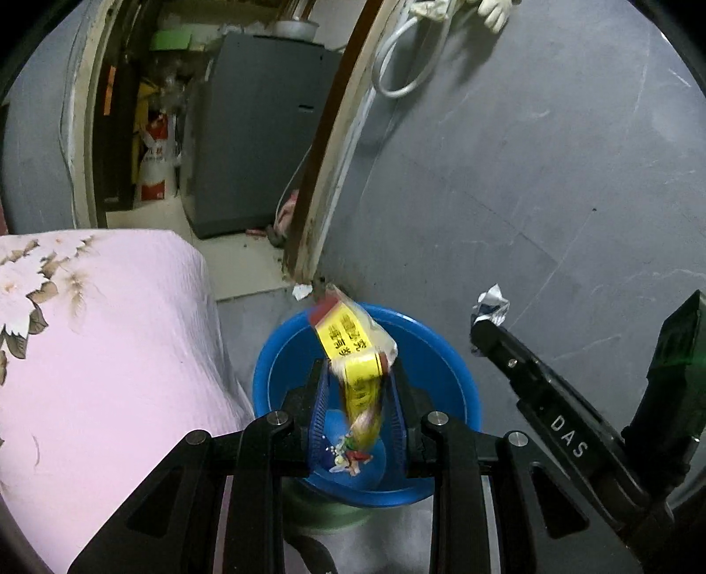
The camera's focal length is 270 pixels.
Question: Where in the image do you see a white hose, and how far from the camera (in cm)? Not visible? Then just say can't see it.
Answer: 397,66, 54.0 centimeters

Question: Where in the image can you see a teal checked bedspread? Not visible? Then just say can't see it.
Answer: can't see it

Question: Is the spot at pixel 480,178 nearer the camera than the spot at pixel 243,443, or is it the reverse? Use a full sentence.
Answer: Depth-wise, of the spot at pixel 480,178 and the spot at pixel 243,443, the nearer is the spot at pixel 243,443.

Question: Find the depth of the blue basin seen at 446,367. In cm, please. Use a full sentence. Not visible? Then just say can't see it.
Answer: The distance from the camera to the blue basin seen at 446,367 is 35.0 centimeters.

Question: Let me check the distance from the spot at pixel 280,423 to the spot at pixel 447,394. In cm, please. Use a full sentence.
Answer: The distance of the spot at pixel 280,423 from the spot at pixel 447,394 is about 31.8 centimeters.

